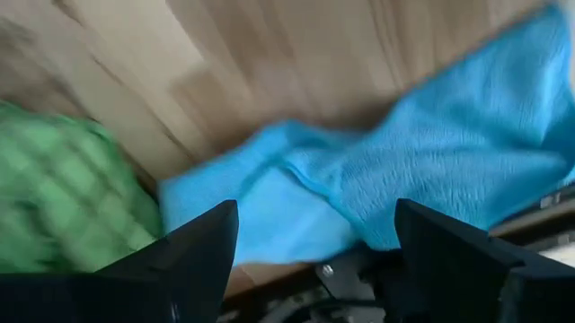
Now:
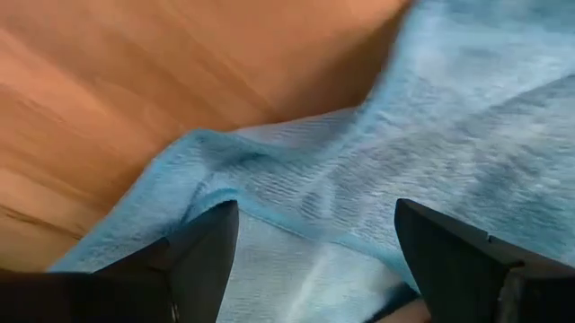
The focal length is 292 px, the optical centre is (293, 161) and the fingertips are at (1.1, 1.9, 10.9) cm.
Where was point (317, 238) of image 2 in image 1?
[323, 198]
